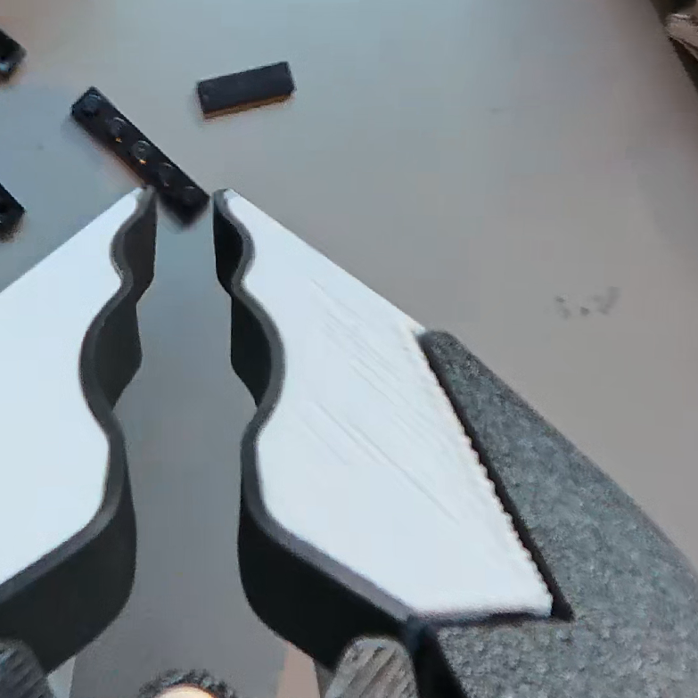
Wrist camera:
Kindly provide the distance between the surface at (318, 268) and the surface at (552, 515). (Unit: m)
0.049
What is the depth value of the surface at (552, 515)? (Unit: m)
0.081
Give the 3D distance separating the surface at (644, 227) and the surface at (447, 21). (Unit: m)
0.076
